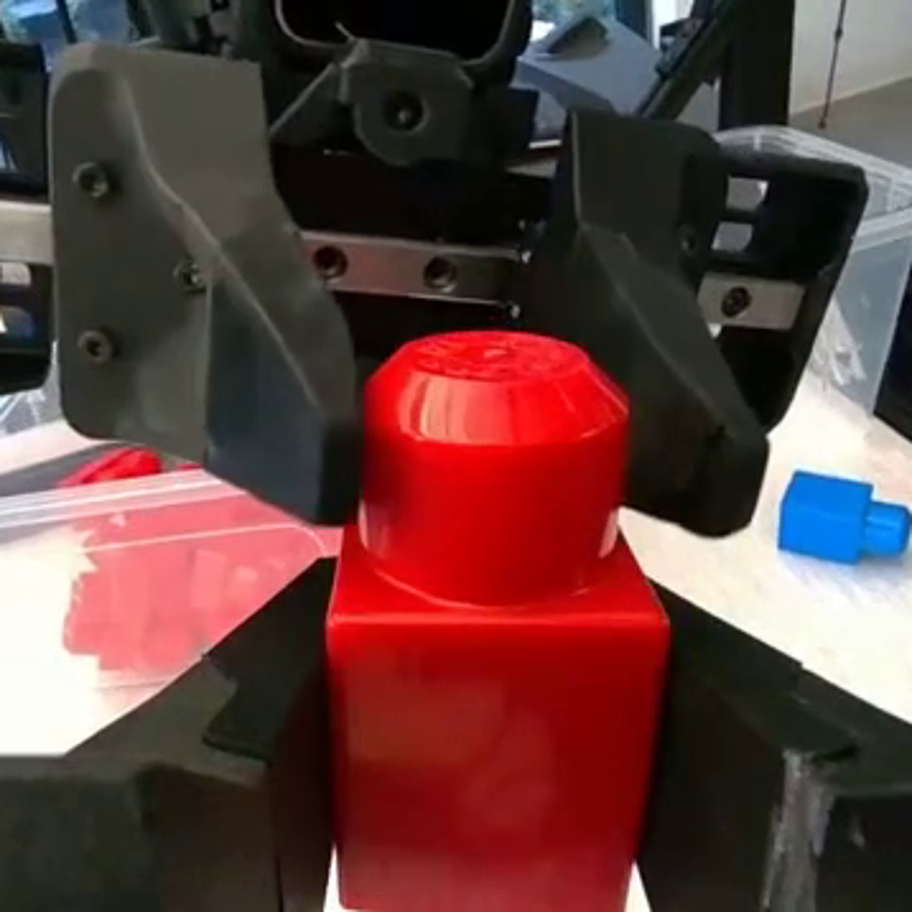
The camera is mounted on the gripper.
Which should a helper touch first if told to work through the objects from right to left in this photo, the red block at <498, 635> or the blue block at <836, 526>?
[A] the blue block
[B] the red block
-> [A] the blue block
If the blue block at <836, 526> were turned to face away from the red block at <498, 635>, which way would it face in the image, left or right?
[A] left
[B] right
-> [B] right
